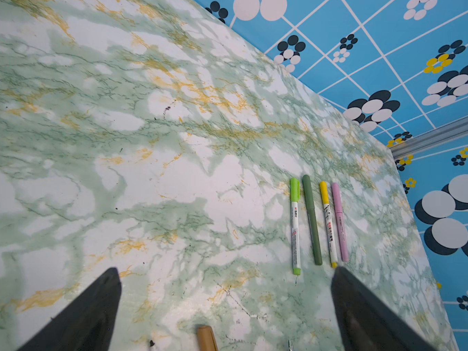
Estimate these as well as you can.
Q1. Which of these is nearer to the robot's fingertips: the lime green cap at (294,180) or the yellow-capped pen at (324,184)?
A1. the lime green cap

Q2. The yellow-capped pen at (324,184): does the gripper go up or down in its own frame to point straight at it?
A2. down

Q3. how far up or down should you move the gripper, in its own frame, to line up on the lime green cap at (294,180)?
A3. 5.5 inches down

